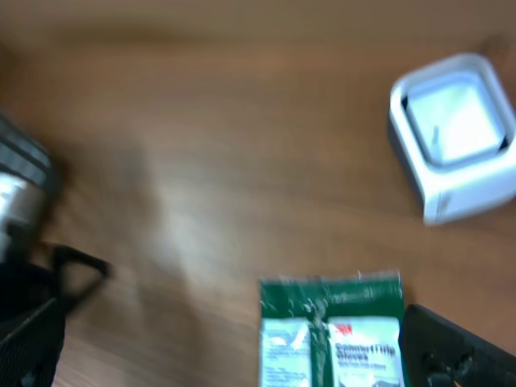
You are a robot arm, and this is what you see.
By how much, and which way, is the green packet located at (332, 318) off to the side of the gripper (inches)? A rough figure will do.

4 in to the right.

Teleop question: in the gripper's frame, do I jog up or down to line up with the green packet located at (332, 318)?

Down.

